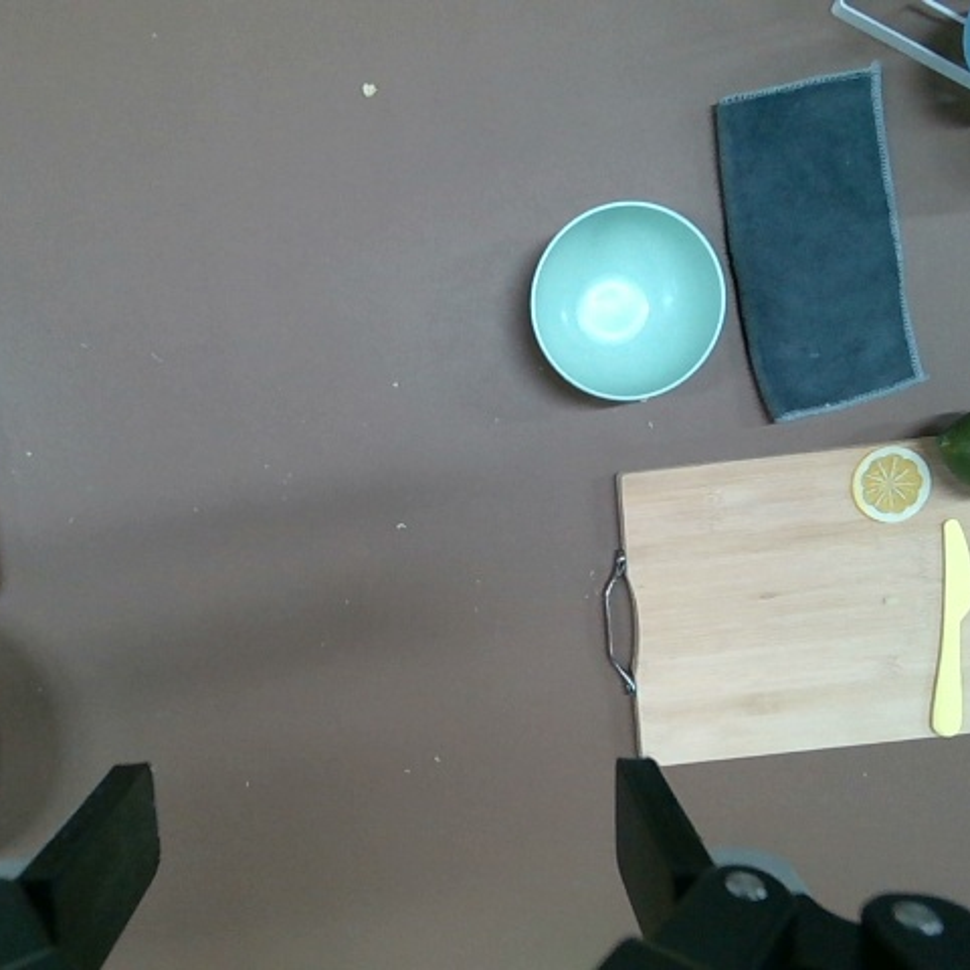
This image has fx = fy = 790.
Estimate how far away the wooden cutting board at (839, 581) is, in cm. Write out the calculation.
Physical size: about 23.7 cm
Edges: (826, 452), (857, 745)
Apparent size = sqrt((857 - 826)^2 + (745 - 452)^2) = 295 px
Depth = focal length * physical size / apparent size = 790 * 23.7 / 295 = 63.5 cm
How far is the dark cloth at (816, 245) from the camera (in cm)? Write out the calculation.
Physical size: about 23.8 cm
Edges: (792, 84), (841, 407)
Apparent size = sqrt((841 - 792)^2 + (407 - 84)^2) = 327 px
Depth = focal length * physical size / apparent size = 790 * 23.8 / 327 = 57.5 cm
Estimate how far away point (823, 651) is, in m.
0.609
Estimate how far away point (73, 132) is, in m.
0.566
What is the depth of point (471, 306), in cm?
58.2
